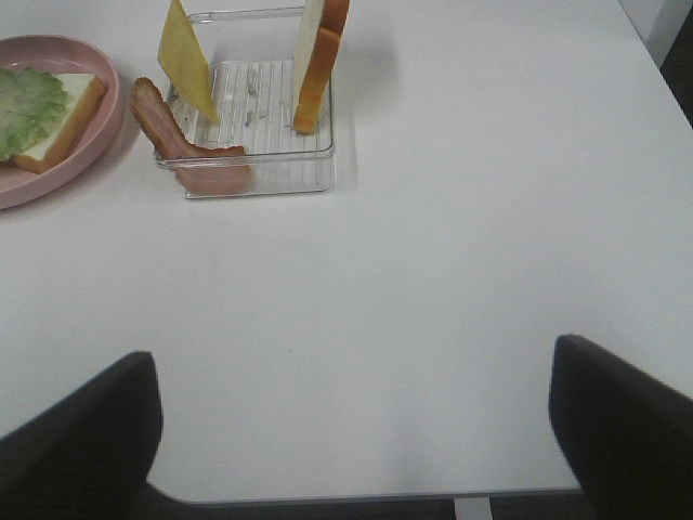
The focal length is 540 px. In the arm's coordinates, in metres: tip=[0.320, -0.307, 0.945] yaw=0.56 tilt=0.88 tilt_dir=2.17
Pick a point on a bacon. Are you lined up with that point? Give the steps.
Bacon: at (153, 114)
Spot straight below the gripper: (354, 483)
Offset right in the image ≈ -0.140 m
Offset up in the image ≈ 0.241 m
Image right, in the arm's axes = (cos(yaw), sin(yaw)) = (cos(0.56), sin(0.56)) = (0.847, 0.531)
Image up, in the arm's axes = (-sin(yaw), cos(yaw)) = (-0.531, 0.847)
Move = offset right × image right + offset up × image up = -0.140 × (0.847, 0.531) + 0.241 × (-0.531, 0.847) = (-0.247, 0.130) m
New position = tip + move = (0.320, -0.307) + (-0.247, 0.130) = (0.073, -0.177) m
Distance to move = √((-0.247)² + 0.130²) = 0.279 m
Lined up (within 0.02 m)? 0.279 ≥ 0.02, so no
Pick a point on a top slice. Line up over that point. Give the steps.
Top slice: at (323, 21)
Spot straight below the gripper: (354, 483)
Offset right in the image ≈ -0.017 m
Offset up in the image ≈ 0.299 m
Image right, in the arm's axes = (cos(yaw), sin(yaw)) = (cos(0.56), sin(0.56)) = (0.847, 0.531)
Image up, in the arm's axes = (-sin(yaw), cos(yaw)) = (-0.531, 0.847)
Move = offset right × image right + offset up × image up = -0.017 × (0.847, 0.531) + 0.299 × (-0.531, 0.847) = (-0.173, 0.244) m
New position = tip + move = (0.320, -0.307) + (-0.173, 0.244) = (0.147, -0.063) m
Distance to move = √((-0.173)² + 0.244²) = 0.299 m
Already lined up (within 0.02 m)? 0.299 ≥ 0.02, so no
